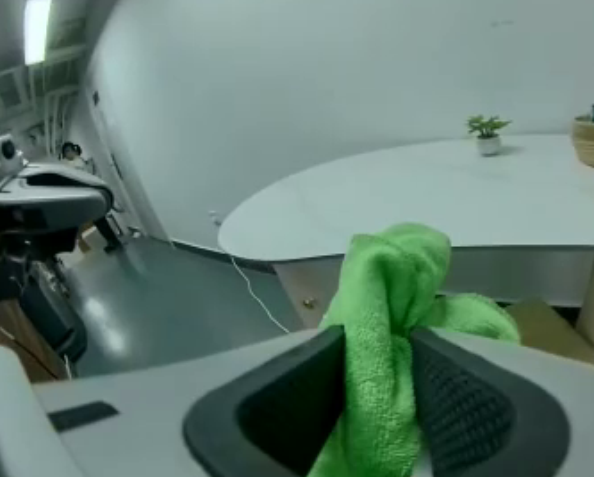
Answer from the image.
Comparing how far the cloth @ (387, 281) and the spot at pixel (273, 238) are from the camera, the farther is the spot at pixel (273, 238).
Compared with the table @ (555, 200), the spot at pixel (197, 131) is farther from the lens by 1.3 m.
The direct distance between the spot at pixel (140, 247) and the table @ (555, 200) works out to 4.0 m.
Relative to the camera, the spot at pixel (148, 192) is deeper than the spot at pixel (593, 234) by 2.6 m.
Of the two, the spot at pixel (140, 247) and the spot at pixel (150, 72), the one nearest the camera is the spot at pixel (150, 72).
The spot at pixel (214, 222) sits 2.1 m from the camera.
